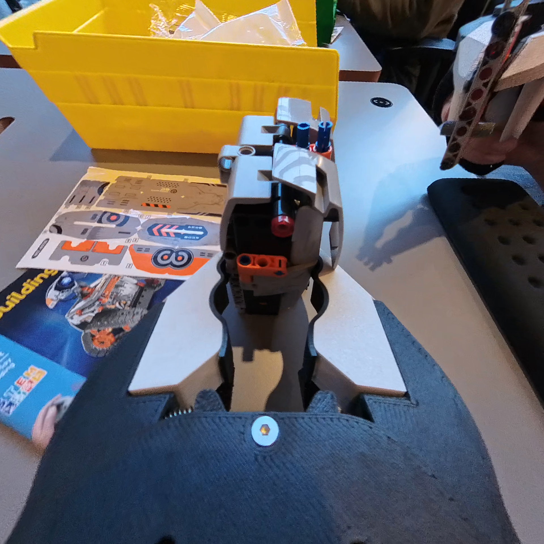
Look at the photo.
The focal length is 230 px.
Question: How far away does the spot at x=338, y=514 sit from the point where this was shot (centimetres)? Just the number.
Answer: 4.0

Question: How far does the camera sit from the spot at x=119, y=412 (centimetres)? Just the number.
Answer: 5.7

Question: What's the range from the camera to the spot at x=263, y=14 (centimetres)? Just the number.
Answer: 25.2

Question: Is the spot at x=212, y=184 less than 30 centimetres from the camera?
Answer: Yes

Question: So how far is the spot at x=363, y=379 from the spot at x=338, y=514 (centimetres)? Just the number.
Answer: 3.1

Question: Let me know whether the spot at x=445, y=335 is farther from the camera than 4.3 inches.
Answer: Yes

